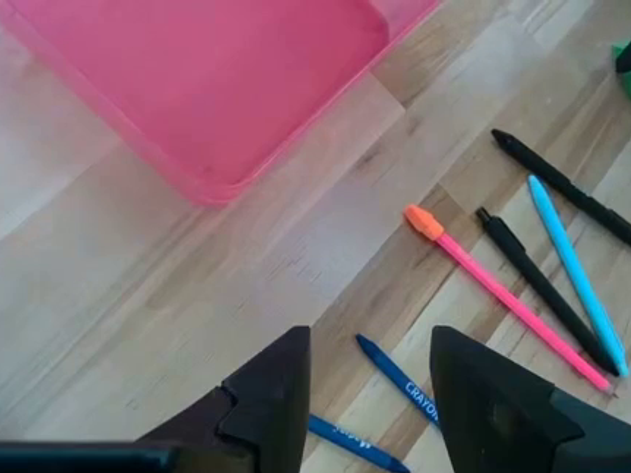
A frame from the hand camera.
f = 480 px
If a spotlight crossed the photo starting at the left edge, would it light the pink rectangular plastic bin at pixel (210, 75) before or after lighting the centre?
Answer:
Before.
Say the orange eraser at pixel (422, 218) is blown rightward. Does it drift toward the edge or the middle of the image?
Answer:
The edge.
